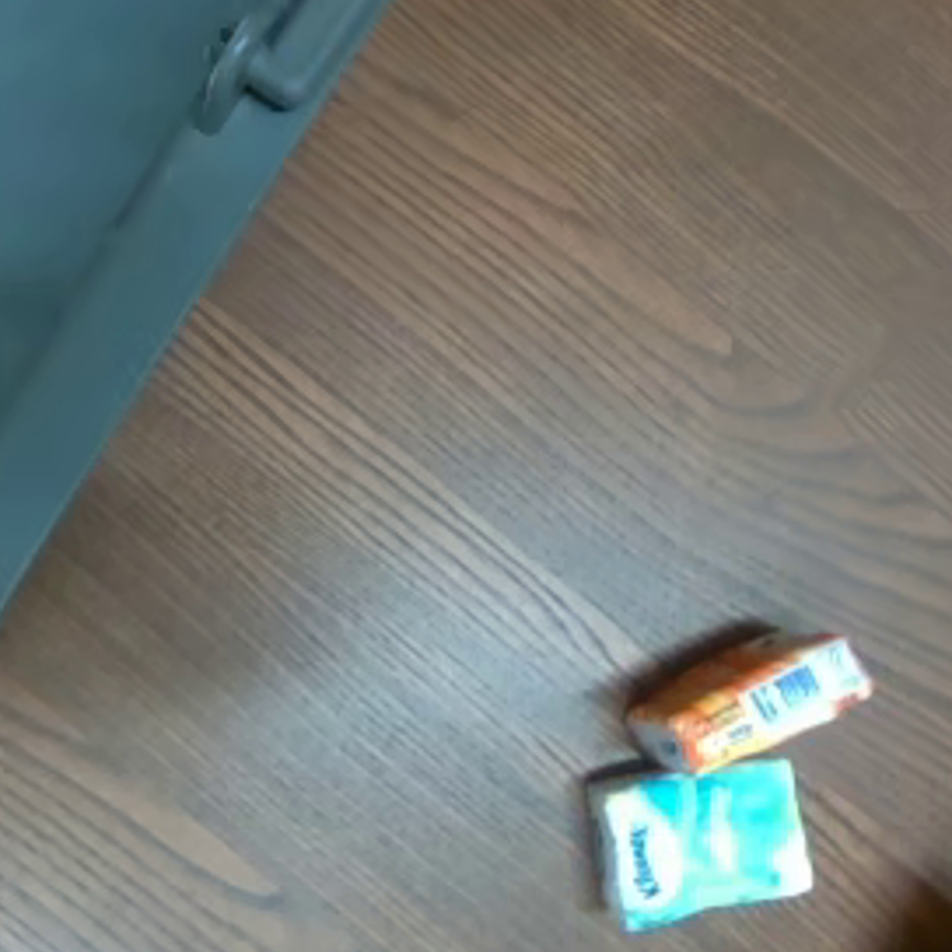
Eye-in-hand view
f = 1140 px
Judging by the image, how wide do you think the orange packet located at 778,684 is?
40 millimeters, roughly.
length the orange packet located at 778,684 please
It comes to about 83 millimeters.
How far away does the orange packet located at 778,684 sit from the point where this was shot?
Approximately 407 millimeters.
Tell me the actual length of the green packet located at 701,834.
I'd put the green packet located at 701,834 at 77 millimeters.
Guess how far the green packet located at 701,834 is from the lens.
Roughly 424 millimeters.
